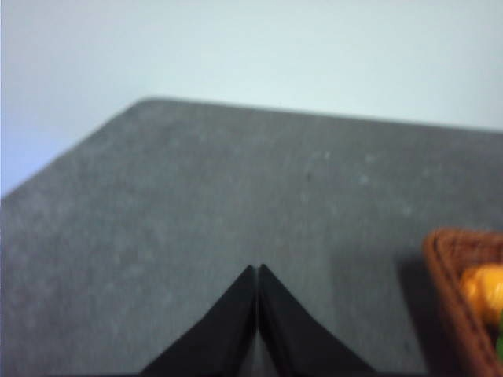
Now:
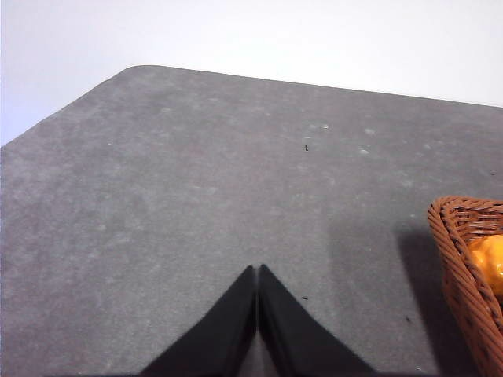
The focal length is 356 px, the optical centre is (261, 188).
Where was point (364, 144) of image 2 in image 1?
[364, 172]
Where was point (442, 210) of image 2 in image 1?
[435, 242]
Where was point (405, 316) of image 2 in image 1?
[404, 343]
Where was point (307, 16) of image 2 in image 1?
[308, 50]
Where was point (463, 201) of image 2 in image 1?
[456, 232]
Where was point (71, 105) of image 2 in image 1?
[86, 140]
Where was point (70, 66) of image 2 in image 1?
[84, 100]
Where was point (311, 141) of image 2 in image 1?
[313, 170]
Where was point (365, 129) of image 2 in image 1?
[365, 157]
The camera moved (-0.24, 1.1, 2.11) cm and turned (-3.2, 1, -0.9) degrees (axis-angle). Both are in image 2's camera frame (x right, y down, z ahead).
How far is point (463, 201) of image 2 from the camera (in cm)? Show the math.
Same point in image 1: (456, 232)
Lens distortion: small
Corrected for the turn = (456, 232) rotated by (3.2, -1, 0.9) degrees = (446, 215)
Shift in x = 446 - 463 = -17 px
Pixels from centre = 446 - 261 = 185 px
Depth = (focal length · move right - pixels from centre · move ahead) / shift = (356 · (-0.24) - 185 · 2.11) / (-17) = (-85.44 - 390.35) / (-17) = -475.79 / (-17) = 28.0 cm
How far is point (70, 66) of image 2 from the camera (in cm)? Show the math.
Same point in image 1: (84, 100)
Lens distortion: small
Corrected for the turn = (84, 100) rotated by (3.2, -1, 0.9) degrees = (75, 75)
Shift in y = 75 - 66 = 9 px, too small to triangulate
Depth ≈ 73.7 cm
